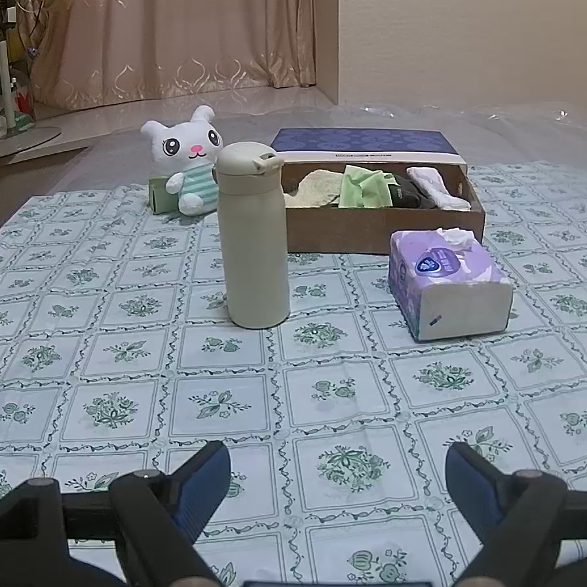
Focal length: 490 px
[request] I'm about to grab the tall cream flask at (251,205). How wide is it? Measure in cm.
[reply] 6.4
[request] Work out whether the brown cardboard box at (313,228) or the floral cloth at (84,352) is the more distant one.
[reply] brown cardboard box
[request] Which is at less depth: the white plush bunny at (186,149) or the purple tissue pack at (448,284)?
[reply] purple tissue pack
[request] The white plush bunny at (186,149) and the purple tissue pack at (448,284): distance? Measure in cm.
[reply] 48.8
